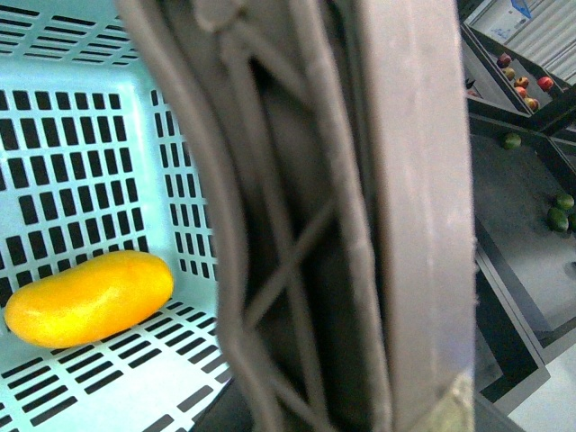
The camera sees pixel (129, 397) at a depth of 22.6 cm.
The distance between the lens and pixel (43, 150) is 26.6 cm.
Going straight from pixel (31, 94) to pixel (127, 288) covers 15.6 cm.
